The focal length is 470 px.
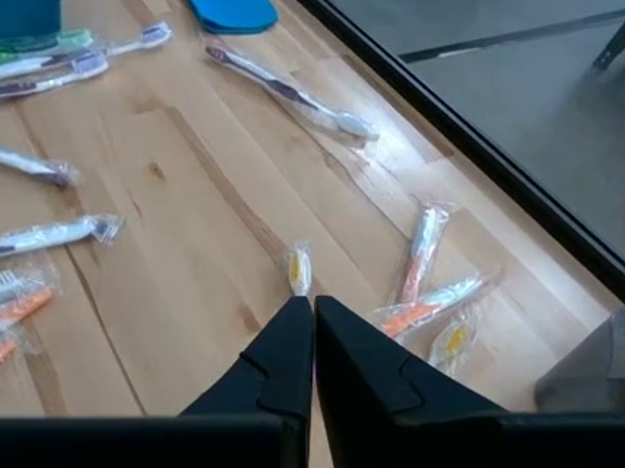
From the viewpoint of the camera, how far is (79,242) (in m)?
0.31

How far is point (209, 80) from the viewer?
44.8 centimetres

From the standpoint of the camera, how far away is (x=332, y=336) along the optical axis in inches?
3.38

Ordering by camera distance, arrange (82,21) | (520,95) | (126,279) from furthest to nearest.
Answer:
(520,95)
(82,21)
(126,279)

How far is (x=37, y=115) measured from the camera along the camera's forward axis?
1.204 feet

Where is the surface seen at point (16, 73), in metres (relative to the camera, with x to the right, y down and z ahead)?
(-0.250, -0.136, 0.384)

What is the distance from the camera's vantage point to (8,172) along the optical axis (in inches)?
12.83

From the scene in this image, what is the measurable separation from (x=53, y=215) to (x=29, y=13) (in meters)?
0.20

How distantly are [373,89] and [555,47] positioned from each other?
276.3 centimetres

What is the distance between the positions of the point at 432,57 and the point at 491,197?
216.7 cm

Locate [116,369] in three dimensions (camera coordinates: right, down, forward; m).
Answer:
(-0.112, 0.078, 0.263)

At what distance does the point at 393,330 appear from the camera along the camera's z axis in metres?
0.31

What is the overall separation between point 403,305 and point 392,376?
0.26m

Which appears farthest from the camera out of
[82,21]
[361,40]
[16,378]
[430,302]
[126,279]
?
[361,40]

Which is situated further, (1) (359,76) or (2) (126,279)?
(1) (359,76)

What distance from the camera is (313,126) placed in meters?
0.45

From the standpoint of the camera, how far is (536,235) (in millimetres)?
423

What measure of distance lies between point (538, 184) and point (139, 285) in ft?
1.15

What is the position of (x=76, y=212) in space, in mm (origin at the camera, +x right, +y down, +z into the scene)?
(-165, -15, 321)

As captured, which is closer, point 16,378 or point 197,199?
point 16,378

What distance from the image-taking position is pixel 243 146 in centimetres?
40.3

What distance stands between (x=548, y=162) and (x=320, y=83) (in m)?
1.87
